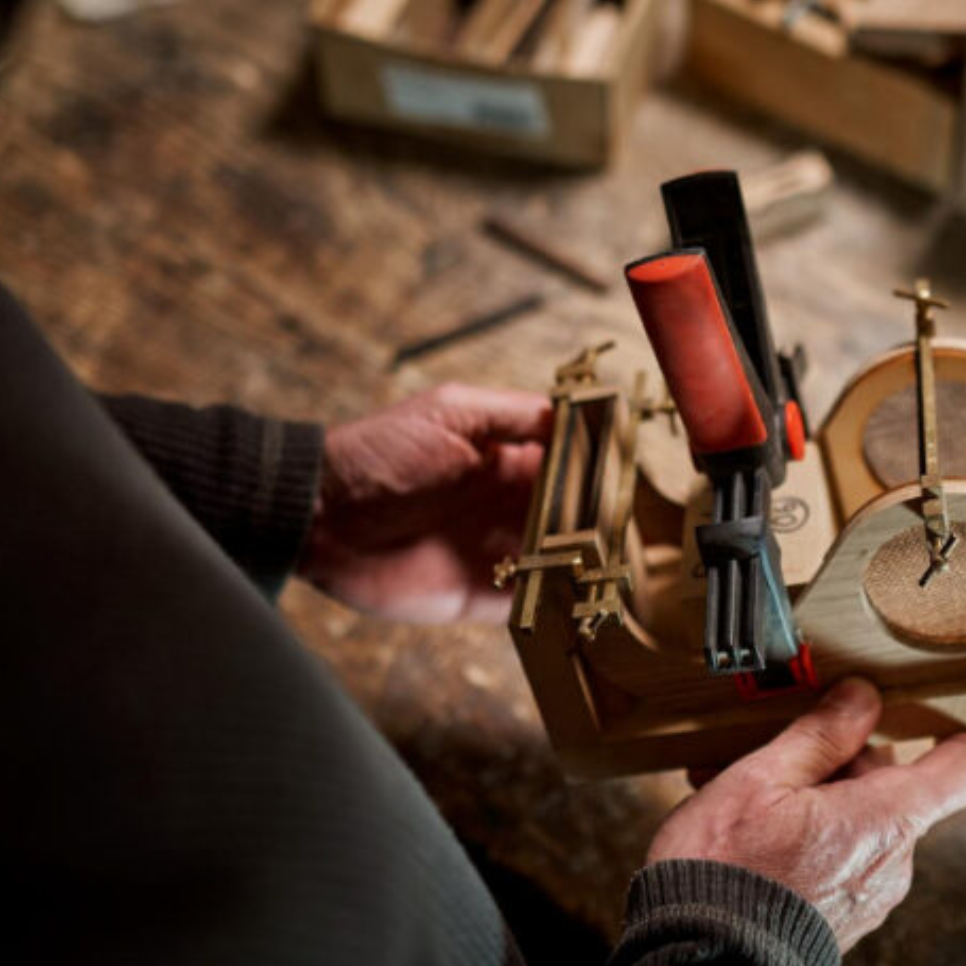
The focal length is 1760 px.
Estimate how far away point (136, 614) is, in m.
0.487
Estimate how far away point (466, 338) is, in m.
0.976
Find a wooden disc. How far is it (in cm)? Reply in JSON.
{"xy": [962, 423], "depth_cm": 70.1}
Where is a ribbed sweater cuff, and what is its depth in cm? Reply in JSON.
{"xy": [737, 926], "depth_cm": 60.8}
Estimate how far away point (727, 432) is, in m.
0.644
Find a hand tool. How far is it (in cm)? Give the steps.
Position in the image: (725, 415)
Edge pixels: (695, 175), (765, 684)
Size in pixels = √((765 - 695)² + (684 - 175)²) = 514 px
True size ≈ 18.6 cm
Depth = focal length · true size / size in pixels = 1760 · 18.6 / 514 = 63.7 cm
